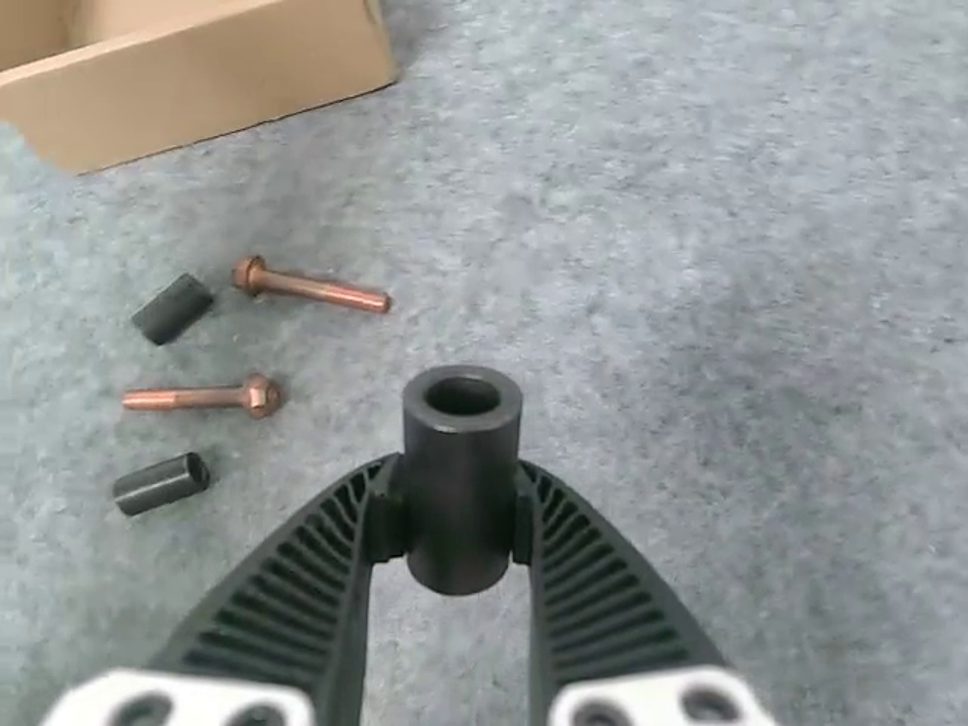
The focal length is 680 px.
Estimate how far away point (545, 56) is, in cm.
36.0
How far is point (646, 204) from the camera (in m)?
0.321
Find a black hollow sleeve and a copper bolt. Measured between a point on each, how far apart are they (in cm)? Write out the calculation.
Black hollow sleeve: at (183, 301), depth ≈ 31.7 cm
Copper bolt: at (253, 279), depth ≈ 32.0 cm
Offset across the image ≈ 3.3 cm
Depth offset = 32.0 - 31.7 = 0.3 cm
Distance = √(offset across the image² + depth offset²) = √(3.3² + 0.3²) = 3.3 cm
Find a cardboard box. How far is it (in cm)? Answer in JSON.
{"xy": [109, 82], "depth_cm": 31.7}
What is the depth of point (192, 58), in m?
0.317
